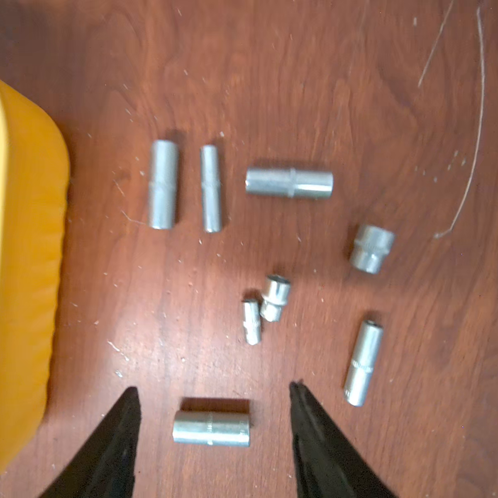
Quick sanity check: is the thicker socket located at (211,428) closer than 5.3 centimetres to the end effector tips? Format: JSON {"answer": false}
